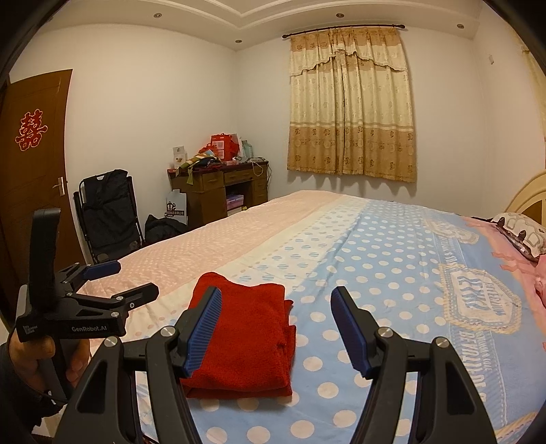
Compute the depth of the spot at pixel <243, 56> in camera coordinates.
[A] 2.3 metres
[B] 1.1 metres

[A] 2.3 metres

From the camera, how far is the folded red garment at <246, 341>? In meters, please. A rough figure will do.

0.3 metres

Tell me if the spot at pixel <260, 319> is nearer to the camera than 0.1 metres.
[A] No
[B] Yes

[A] No

Is the spot at pixel <262, 152> at a shallower depth than the spot at pixel <118, 220>?
[A] Yes
[B] No

[B] No

